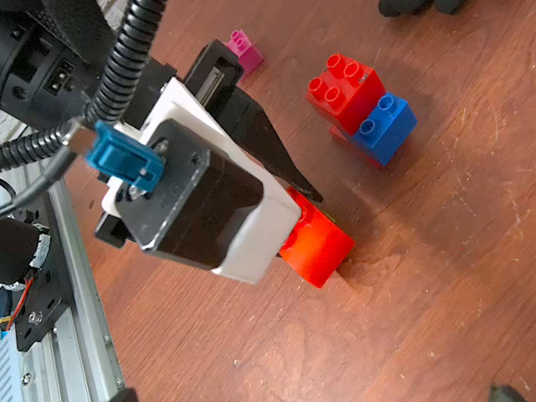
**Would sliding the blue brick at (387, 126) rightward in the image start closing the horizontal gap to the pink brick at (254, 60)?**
No.

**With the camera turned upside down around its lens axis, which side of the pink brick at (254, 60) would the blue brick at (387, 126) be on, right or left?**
Left.

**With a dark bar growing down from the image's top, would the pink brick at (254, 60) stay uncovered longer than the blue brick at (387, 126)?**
No.

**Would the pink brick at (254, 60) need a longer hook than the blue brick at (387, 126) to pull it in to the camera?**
Yes.

